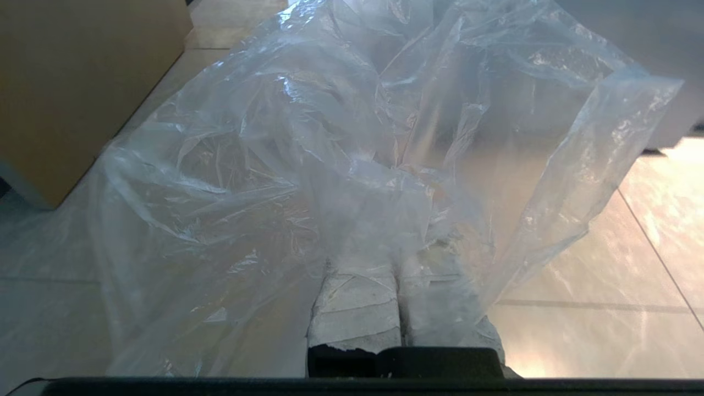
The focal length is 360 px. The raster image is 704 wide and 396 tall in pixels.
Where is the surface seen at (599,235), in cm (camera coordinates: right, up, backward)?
(62.1, -8.9, -89.5)

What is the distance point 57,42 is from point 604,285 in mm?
1529

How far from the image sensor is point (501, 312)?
759 millimetres

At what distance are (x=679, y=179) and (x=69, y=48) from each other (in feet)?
5.90

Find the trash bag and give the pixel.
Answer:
(352, 148)

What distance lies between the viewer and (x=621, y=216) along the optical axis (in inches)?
36.84

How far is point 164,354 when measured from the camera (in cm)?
70.2

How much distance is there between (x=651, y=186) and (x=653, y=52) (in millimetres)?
370

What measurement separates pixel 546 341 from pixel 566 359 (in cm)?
4.4

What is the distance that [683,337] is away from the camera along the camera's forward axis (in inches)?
28.45

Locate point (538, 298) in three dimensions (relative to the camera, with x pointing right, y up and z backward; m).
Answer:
(0.405, -0.217, -0.782)

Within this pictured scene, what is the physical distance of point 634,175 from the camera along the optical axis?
103.7 centimetres

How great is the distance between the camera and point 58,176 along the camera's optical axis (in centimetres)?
98.4

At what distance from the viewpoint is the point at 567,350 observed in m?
0.71

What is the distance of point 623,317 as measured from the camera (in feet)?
2.47

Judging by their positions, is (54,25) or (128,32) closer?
(54,25)

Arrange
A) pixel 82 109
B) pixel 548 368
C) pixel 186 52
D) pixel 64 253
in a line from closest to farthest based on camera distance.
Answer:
pixel 548 368, pixel 64 253, pixel 82 109, pixel 186 52

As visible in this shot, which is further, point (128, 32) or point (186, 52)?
point (186, 52)
